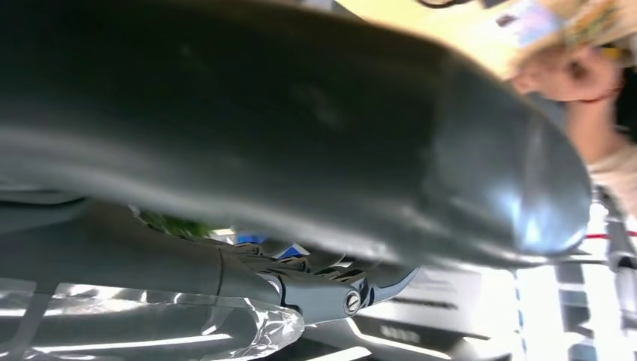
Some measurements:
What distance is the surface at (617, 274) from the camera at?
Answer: Somewhere near 133.1 centimeters.
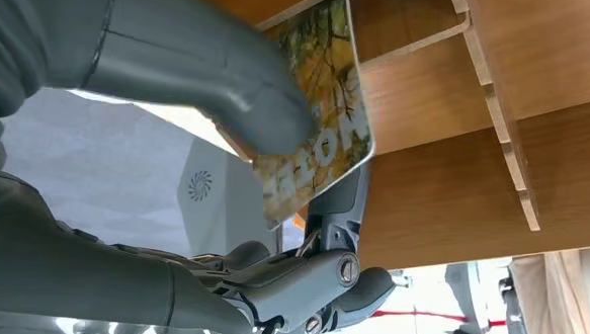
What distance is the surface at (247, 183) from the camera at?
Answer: Somewhere near 132.4 centimeters.
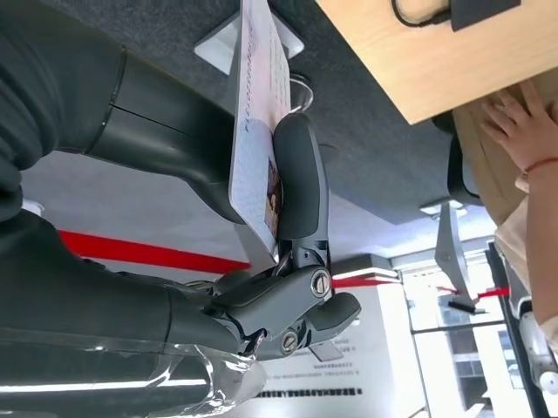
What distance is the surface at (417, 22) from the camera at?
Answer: Somewhere near 43.1 centimeters.
